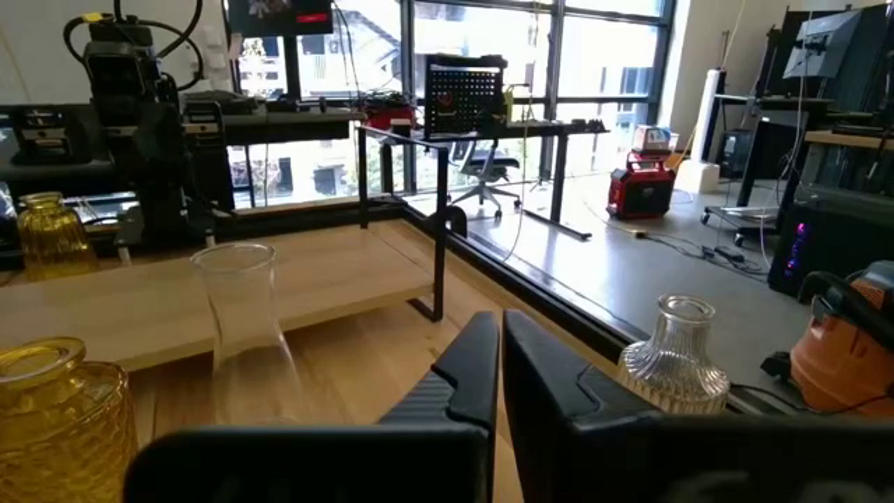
Before grasping the amber vase at (66, 407), what lateral and vertical alignment move is needed in centimetres? Roughly is fine.
Left 21 cm / down 10 cm
How far in the gripper's pointing direction does the amber vase at (66, 407) lie beyond the fingertips in centimetres? Roughly is fine.
9 cm
